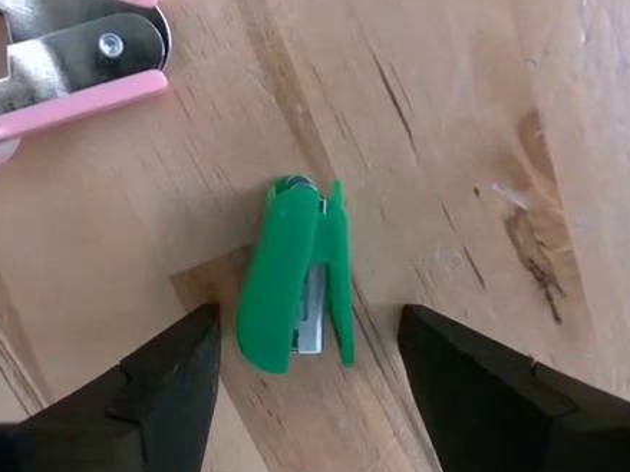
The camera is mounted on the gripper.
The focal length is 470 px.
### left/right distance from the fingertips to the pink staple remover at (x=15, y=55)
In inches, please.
left 2.2 in

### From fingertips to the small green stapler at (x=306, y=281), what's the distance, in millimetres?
approx. 22 mm

